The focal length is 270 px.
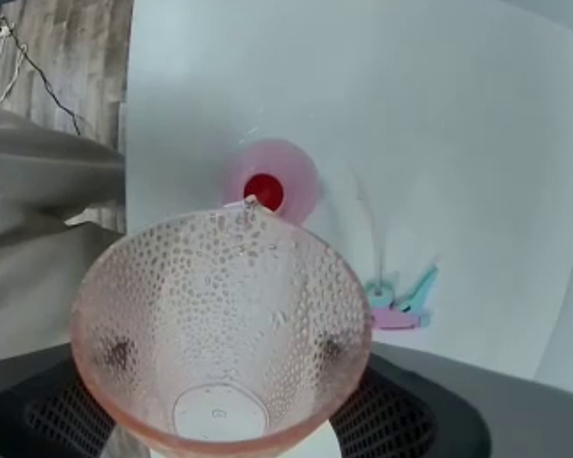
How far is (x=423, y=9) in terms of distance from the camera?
0.243m

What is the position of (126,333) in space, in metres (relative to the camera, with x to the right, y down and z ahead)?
(-0.050, 0.035, 0.074)

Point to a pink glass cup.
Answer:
(218, 329)

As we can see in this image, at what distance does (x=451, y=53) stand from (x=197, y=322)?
1.163 feet

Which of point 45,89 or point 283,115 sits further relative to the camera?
point 45,89

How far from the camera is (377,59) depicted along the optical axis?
254mm

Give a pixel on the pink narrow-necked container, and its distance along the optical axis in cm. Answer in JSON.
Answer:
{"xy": [269, 190], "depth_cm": 13.5}

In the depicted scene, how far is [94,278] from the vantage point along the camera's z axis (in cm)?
6.4

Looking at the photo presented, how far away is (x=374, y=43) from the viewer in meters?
0.251

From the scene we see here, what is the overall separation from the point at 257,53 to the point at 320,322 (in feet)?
0.895

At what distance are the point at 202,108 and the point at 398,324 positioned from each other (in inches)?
12.81

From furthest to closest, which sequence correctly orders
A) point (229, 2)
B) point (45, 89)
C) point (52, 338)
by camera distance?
1. point (45, 89)
2. point (52, 338)
3. point (229, 2)

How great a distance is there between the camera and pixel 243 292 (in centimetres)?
8.8

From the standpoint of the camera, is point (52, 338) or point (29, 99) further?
point (29, 99)

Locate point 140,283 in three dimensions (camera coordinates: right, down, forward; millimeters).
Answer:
(-46, 19, 77)

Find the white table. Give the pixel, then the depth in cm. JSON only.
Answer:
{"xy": [460, 114], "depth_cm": 26.7}

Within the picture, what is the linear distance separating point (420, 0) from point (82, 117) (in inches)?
52.80

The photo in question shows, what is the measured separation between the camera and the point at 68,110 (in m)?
0.945

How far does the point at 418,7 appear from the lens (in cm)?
24.2

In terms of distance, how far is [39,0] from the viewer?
2.582ft
